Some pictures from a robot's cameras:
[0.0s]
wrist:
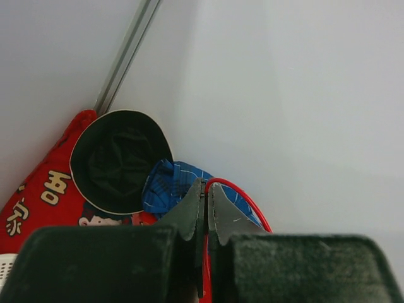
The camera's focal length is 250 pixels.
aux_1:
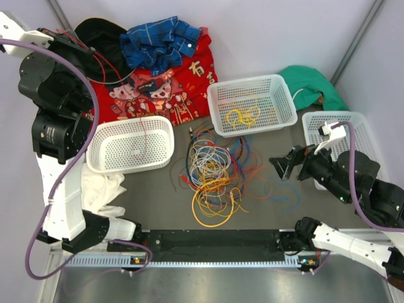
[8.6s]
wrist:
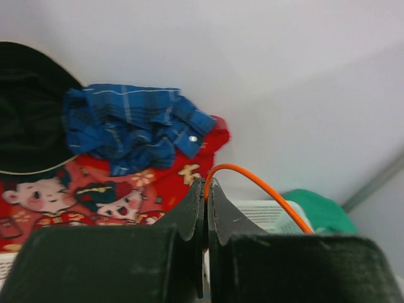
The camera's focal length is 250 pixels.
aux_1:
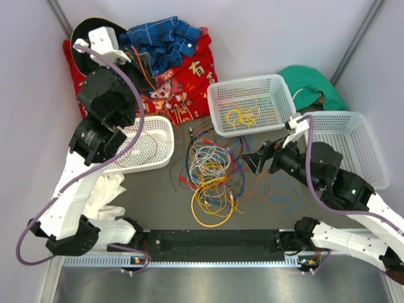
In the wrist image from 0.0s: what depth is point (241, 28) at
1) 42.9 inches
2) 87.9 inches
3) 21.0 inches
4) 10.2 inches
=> 3
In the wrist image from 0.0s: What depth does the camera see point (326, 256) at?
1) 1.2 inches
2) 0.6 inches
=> 1
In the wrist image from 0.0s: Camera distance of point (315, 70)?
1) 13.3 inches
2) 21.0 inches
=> 2
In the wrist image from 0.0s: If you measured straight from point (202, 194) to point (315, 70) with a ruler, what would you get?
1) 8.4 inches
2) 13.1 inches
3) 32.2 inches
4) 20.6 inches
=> 4
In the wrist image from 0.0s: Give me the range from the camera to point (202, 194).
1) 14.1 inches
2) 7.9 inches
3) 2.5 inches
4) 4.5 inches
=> 4
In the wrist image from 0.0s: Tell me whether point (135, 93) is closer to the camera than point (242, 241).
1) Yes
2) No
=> 2
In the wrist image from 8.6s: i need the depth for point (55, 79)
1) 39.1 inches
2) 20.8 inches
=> 2
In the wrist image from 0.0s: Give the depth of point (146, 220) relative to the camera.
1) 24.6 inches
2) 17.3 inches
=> 1
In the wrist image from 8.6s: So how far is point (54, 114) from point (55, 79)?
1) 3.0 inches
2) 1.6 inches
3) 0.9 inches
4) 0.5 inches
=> 1
